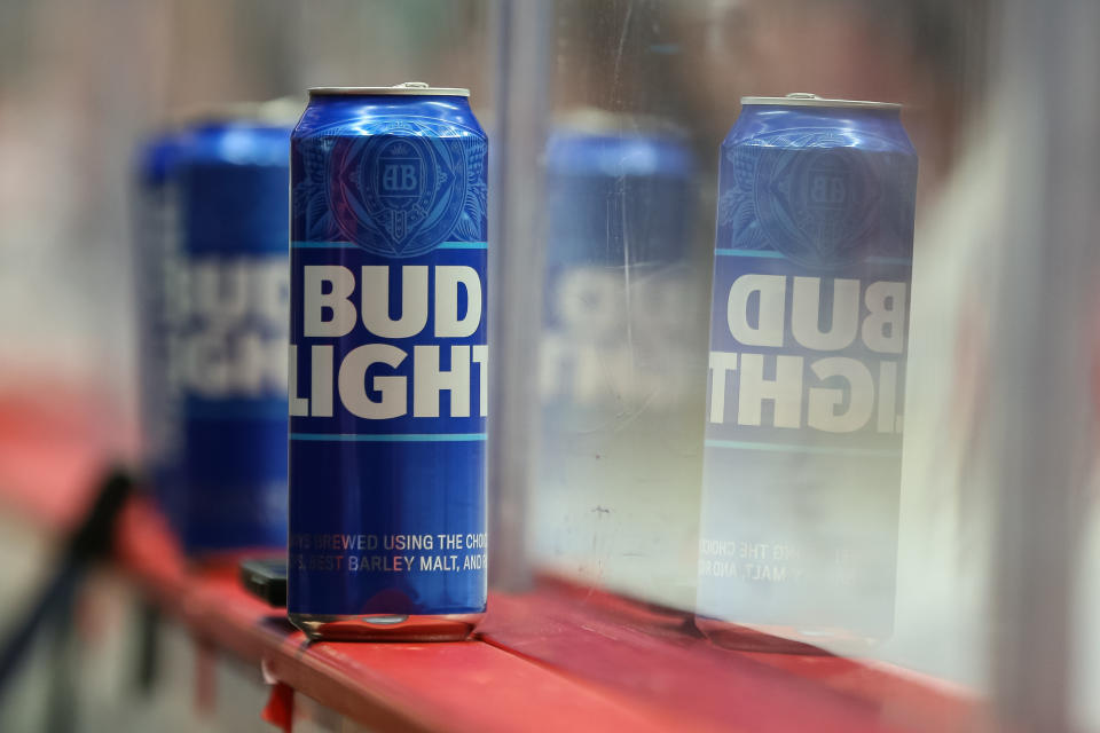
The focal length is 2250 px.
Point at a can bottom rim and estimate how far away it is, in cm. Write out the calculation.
Location: (389, 627)
Endpoints: (290, 620), (476, 627)
Span in pixels = √((476 − 290)² + (627 − 620)²) = 186 px
Actual span ≈ 7.0 cm
Distance from the camera = focal length × actual span / span in pixels = 2250 × 7.0 / 186 = 84.7 cm
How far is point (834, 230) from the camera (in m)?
0.757
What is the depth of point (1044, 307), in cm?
63.6
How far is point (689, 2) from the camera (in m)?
0.829
